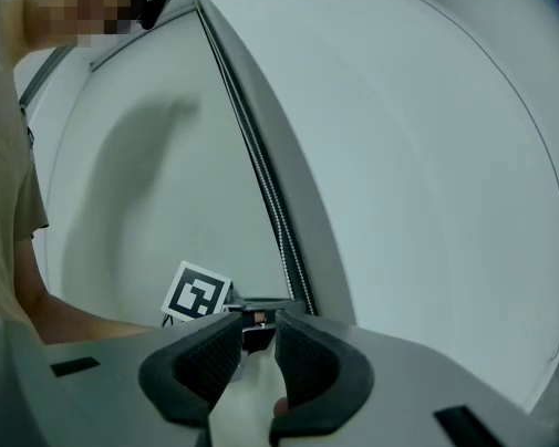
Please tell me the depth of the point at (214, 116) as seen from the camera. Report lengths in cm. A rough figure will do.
32 cm
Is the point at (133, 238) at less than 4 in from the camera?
no
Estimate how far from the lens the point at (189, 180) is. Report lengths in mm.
286 mm
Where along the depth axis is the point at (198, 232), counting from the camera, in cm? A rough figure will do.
27 cm
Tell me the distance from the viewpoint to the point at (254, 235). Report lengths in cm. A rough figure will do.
27 cm
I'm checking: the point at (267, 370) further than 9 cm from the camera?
yes
